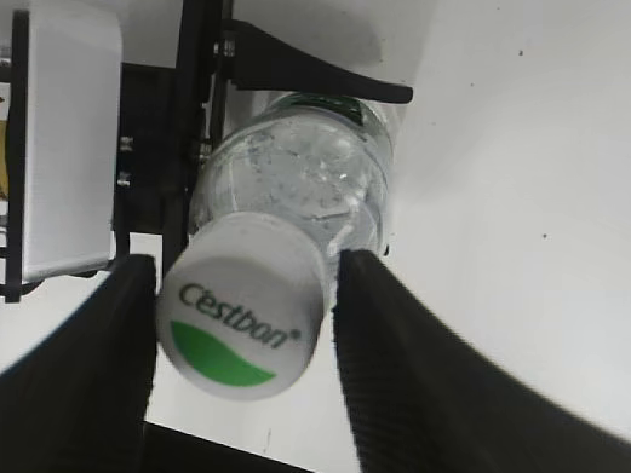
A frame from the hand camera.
How wide is the white cap, for grasping purposes? -> 29 mm
Tell me the distance between the camera and the bottle. -> 147 mm
Not the pixel distance, the real one: how far is the white cap at pixel (242, 303) from the bottle at pixel (291, 194)? -> 48 mm
depth from camera for the white cap -> 104 mm
